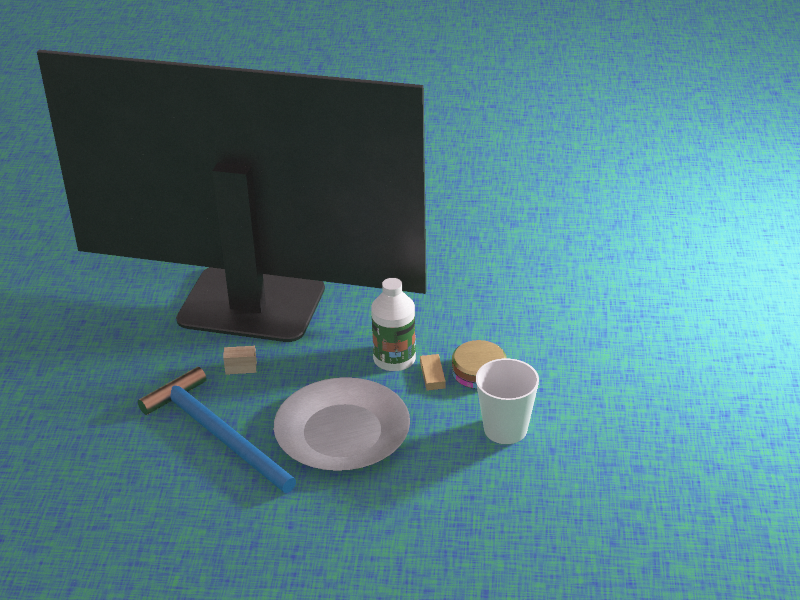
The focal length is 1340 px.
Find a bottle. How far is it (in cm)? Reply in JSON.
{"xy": [393, 327], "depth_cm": 205.1}
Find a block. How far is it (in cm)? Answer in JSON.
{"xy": [240, 360], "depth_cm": 209.1}
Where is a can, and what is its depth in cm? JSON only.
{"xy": [473, 360], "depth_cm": 206.6}
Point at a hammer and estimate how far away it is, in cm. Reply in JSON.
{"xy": [215, 425], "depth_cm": 197.9}
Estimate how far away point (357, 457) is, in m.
1.941
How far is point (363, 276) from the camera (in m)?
2.151
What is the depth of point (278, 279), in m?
2.287
